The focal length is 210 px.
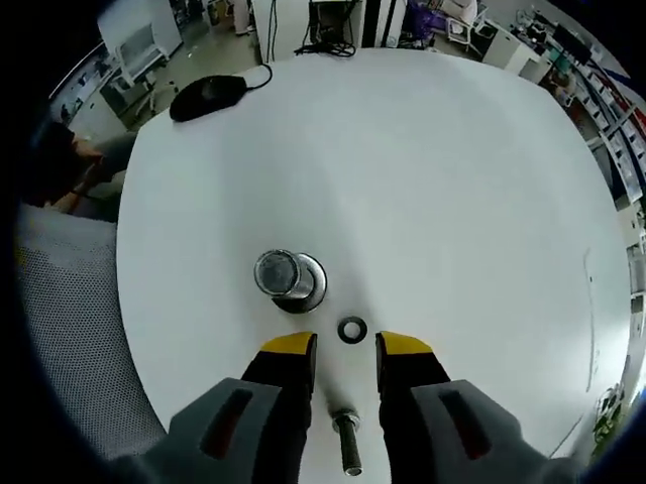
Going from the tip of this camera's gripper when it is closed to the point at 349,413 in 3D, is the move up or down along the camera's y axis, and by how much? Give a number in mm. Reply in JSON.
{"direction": "down", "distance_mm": 73}

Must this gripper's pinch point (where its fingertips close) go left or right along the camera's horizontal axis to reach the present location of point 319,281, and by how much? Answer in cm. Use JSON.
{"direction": "left", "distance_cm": 2.2}

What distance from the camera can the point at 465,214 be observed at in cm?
16.0

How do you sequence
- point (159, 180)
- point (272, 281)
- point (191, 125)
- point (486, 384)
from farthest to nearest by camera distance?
1. point (191, 125)
2. point (159, 180)
3. point (486, 384)
4. point (272, 281)

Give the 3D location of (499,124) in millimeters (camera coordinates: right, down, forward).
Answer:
(240, -166, 205)

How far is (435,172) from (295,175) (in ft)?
0.406

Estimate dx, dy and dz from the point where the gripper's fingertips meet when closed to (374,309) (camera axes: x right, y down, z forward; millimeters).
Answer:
(16, -6, 10)

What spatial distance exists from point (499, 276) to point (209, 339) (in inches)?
9.74

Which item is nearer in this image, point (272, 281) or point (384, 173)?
point (272, 281)

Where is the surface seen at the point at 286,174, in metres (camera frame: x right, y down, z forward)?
(-0.040, -0.051, 0.164)

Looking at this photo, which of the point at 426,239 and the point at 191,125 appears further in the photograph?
the point at 191,125

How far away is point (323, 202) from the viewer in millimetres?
158

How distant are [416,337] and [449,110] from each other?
255mm

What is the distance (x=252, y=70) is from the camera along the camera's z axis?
0.215 metres

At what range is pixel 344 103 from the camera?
191mm

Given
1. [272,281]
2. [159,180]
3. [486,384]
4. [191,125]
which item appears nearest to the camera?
[272,281]

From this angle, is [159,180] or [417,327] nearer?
[417,327]

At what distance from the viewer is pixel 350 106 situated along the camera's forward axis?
0.190m

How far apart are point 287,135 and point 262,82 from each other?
0.387 ft

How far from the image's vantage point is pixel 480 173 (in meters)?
0.174

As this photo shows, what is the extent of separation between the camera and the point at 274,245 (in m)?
0.148

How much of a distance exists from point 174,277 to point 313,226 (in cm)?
12.8

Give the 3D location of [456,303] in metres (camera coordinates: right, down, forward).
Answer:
(0.094, 0.051, 0.139)

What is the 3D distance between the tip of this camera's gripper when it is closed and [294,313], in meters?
0.039

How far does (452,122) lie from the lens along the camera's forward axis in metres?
0.193

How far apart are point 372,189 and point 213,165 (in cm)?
14.7

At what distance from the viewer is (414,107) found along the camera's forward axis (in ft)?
0.640
